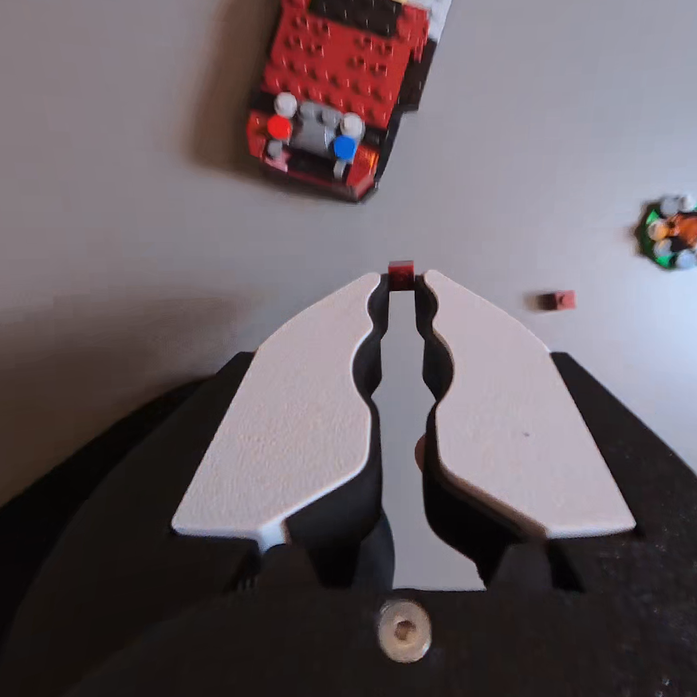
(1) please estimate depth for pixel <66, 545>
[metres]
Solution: 0.070 metres.
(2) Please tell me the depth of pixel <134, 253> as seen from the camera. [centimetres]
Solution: 19.8 centimetres.
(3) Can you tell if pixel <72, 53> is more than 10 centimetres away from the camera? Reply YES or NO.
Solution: YES.
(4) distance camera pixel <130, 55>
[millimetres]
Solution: 192 millimetres.
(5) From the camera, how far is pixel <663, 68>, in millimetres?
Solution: 174 millimetres.
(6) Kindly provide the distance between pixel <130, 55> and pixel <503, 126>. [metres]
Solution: 0.157 metres.
